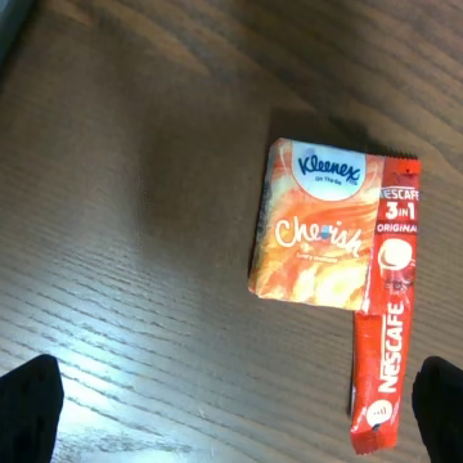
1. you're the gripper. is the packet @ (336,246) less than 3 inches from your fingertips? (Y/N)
N
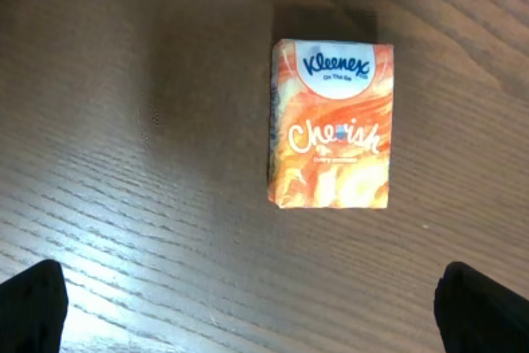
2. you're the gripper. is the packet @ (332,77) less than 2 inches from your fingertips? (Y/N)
N
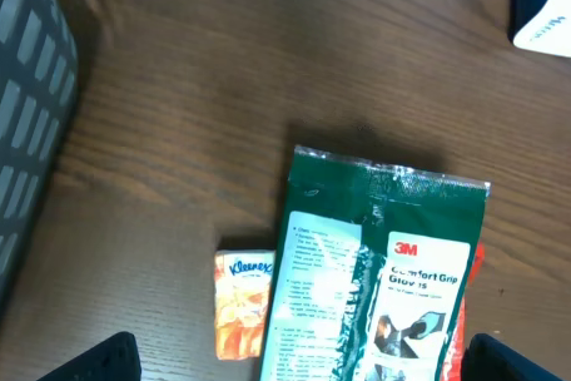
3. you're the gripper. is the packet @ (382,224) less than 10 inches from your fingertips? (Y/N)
Y
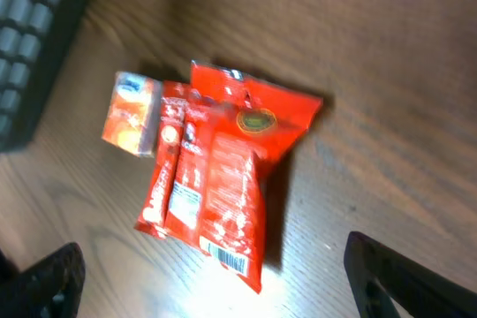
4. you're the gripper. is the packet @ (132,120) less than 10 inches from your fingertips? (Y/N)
Y
